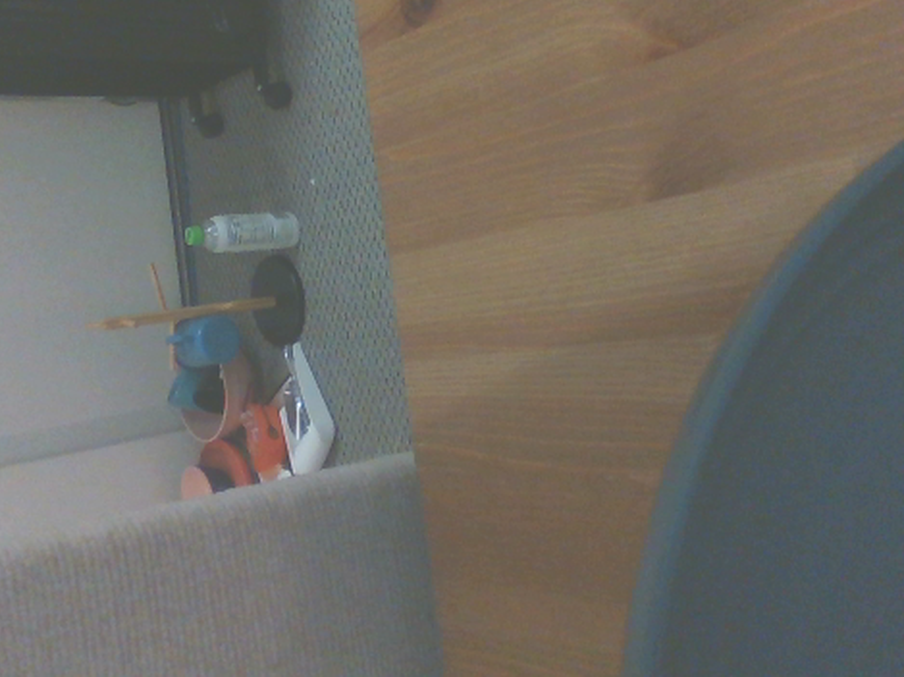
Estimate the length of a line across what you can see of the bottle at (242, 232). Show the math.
Physical size ≈ 15.5 cm
Edges: (185, 237), (299, 229)
Size in the image = √((299 − 185)² + (237 − 229)²) = 114 px
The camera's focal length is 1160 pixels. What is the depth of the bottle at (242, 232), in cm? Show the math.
Depth = focal length × physical size / size in the image = 1160 × 15.5 / 114 = 157.7 cm
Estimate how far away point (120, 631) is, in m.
0.421
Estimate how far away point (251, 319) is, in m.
1.623
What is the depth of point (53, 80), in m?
1.512
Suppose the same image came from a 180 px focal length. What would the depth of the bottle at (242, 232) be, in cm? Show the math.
Depth = focal length × physical size / size in the image = 180 × 15.5 / 114 = 24.5 cm
